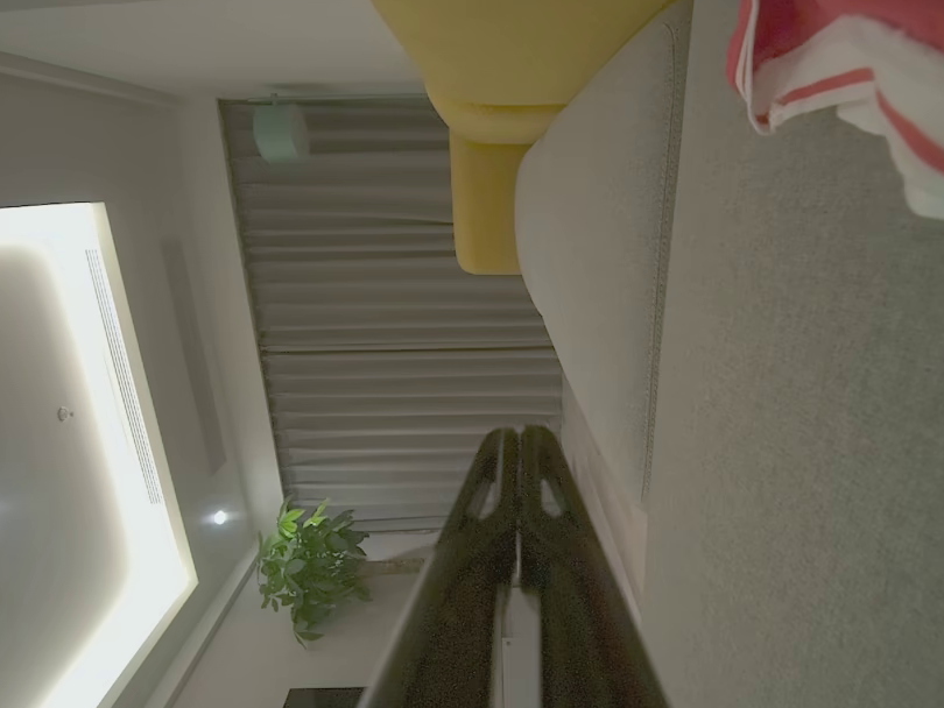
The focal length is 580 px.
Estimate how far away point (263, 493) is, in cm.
422.1
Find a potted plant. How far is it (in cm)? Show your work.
Location: (312, 554)
Endpoints: (256, 575), (360, 569)
Span in the image = sqrt((360 - 256)^2 + (575 - 569)^2) = 104 px
Actual span: about 61.9 cm
Distance from the camera = focal length * actual span / span in the image = 580 * 61.9 / 104 = 345.2 cm
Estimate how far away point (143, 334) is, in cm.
313.3
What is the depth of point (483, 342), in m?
3.94
